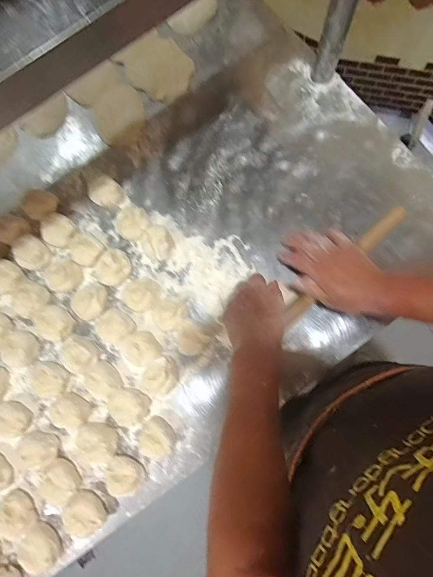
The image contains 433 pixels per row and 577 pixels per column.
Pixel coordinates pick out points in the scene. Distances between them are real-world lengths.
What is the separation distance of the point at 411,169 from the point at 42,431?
0.69 meters

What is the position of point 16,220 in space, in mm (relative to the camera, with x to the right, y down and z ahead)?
(-311, -106, 536)

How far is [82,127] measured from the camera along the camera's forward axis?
58.7 cm

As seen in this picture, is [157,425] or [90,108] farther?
[90,108]

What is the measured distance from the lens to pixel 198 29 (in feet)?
1.99

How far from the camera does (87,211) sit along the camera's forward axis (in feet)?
1.85

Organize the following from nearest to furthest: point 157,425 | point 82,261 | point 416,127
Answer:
1. point 157,425
2. point 82,261
3. point 416,127

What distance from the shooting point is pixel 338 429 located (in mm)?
337

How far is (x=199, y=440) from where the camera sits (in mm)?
486

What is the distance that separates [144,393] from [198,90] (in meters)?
0.51

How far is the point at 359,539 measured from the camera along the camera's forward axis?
8.11 inches

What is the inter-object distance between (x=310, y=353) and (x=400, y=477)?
290 millimetres

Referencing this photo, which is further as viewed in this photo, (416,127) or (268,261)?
(416,127)

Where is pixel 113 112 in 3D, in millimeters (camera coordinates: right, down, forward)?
(-174, -298, 585)

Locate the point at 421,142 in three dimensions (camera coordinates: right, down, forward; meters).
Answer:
(0.825, -0.590, 1.388)

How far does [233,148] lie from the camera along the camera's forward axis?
57.8 cm

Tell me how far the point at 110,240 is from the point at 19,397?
0.27m

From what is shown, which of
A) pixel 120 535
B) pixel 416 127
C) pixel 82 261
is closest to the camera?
pixel 82 261

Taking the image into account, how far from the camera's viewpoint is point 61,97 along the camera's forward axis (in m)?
0.58

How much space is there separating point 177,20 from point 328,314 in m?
0.57

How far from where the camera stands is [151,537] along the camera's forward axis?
1206mm

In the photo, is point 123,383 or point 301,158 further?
point 301,158

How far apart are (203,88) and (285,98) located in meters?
0.14
